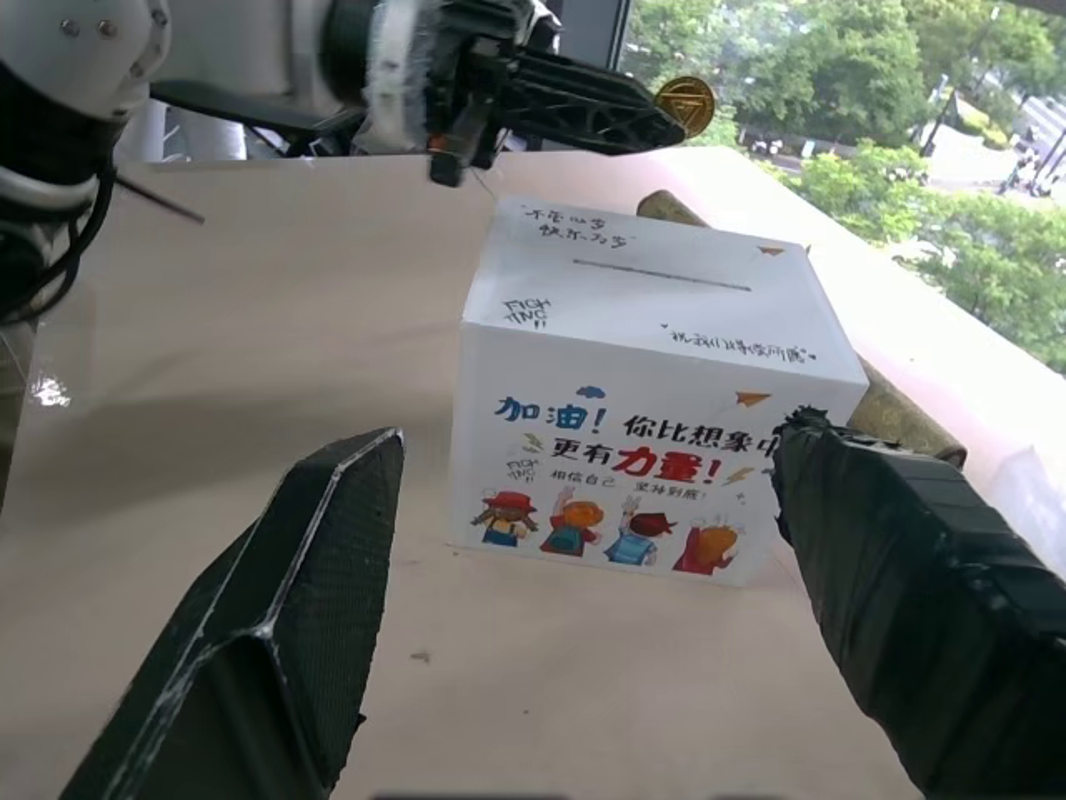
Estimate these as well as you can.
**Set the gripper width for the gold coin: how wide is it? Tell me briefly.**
Probably around 1.9 cm.

